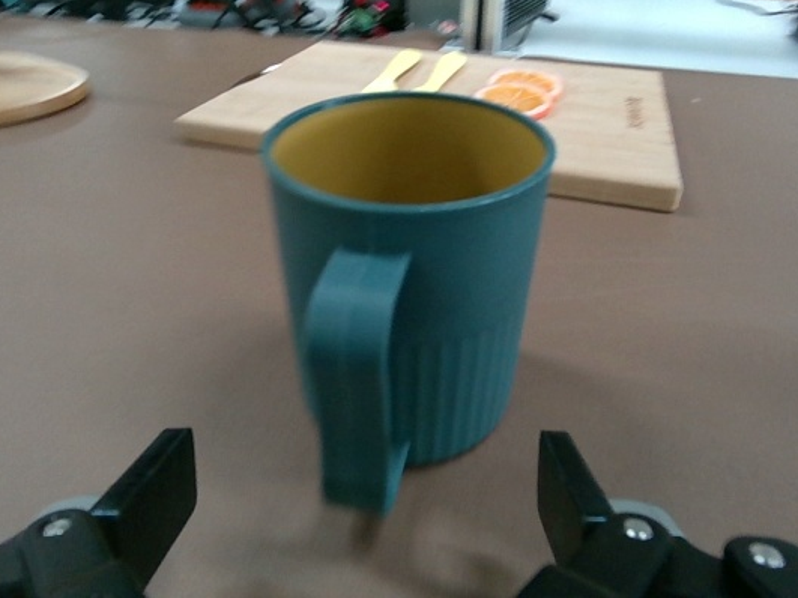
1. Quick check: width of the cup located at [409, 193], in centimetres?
Somewhere near 6.9 centimetres.
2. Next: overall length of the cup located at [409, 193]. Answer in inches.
Roughly 4.7 inches.
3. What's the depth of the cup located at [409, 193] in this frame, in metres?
0.209 metres or so.
